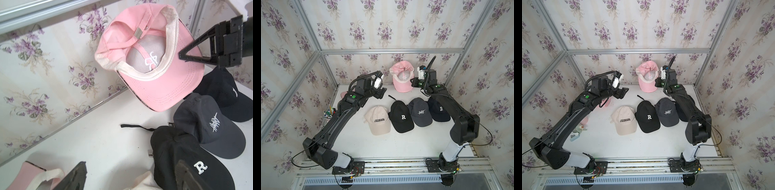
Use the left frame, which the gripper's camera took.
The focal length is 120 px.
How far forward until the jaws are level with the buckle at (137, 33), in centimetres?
28 centimetres
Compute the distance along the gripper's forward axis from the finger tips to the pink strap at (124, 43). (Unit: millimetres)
261 millimetres
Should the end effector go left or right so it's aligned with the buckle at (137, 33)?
Right
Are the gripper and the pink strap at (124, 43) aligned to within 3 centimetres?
No
